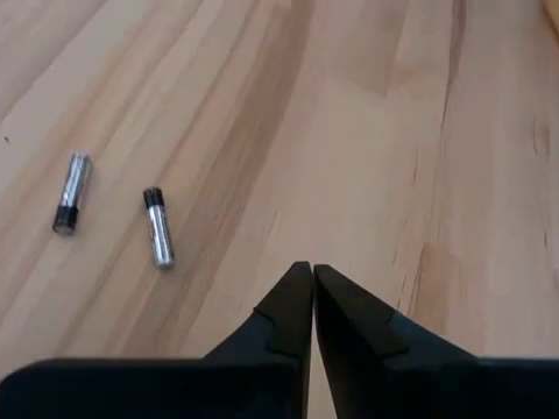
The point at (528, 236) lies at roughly 25.7 cm from the camera.
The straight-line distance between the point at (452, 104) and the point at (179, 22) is 21.3 cm.
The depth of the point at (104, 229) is 19.6 cm.
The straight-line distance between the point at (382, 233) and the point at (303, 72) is 12.9 cm.
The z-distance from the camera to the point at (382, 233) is 23.2 cm.
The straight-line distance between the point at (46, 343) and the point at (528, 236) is 29.3 cm.
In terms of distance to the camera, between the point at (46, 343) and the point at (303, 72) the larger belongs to the point at (303, 72).
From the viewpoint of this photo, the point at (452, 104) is 29.4 cm away.
